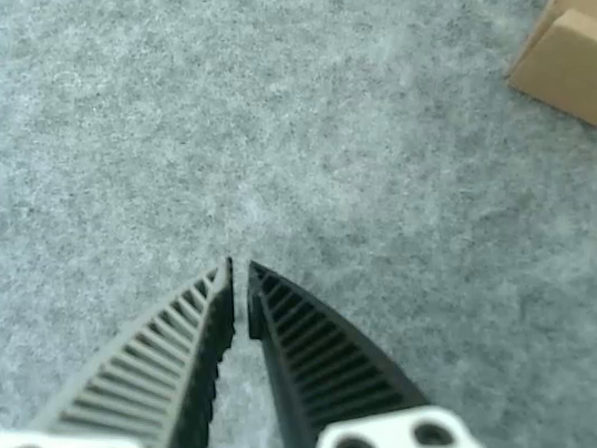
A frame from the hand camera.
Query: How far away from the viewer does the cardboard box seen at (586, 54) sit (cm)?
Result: It's about 14.1 centimetres away.
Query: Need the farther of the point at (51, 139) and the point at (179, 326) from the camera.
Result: Probably the point at (51, 139).
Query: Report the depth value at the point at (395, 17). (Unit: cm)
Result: That's 18.4 centimetres.
